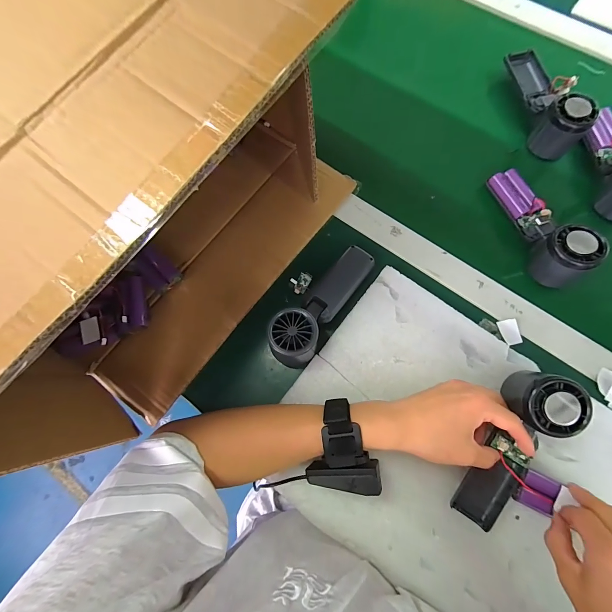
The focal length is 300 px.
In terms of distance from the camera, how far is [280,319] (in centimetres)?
32.0

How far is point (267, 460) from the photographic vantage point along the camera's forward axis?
28.4cm

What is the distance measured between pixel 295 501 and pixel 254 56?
0.389m

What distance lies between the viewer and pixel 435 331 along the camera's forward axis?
343mm

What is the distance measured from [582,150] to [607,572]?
1.541 ft

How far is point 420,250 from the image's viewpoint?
38.4 centimetres

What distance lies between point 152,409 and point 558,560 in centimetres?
41.5

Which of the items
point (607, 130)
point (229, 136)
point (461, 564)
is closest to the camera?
point (229, 136)

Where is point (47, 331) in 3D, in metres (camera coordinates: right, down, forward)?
(-0.138, 0.014, 0.165)

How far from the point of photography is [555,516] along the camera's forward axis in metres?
0.267

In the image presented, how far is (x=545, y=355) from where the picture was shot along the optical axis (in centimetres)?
34.2

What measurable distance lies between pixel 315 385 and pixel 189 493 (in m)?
0.157

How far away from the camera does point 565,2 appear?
0.467 m

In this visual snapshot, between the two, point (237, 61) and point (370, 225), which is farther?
point (370, 225)

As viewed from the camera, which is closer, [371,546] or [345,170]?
[371,546]

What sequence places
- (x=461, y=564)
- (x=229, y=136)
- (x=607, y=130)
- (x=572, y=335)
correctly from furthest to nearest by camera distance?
(x=607, y=130) > (x=572, y=335) > (x=461, y=564) > (x=229, y=136)

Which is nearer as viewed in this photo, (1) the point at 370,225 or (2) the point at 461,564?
(2) the point at 461,564

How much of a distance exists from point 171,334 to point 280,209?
0.691ft

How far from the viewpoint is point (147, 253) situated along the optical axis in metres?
0.389

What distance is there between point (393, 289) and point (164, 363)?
0.286 metres

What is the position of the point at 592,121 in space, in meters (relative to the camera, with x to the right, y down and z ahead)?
(0.346, -0.223, 0.361)

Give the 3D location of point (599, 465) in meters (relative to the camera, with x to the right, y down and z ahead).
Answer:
(0.299, 0.163, 0.293)

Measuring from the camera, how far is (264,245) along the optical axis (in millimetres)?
396
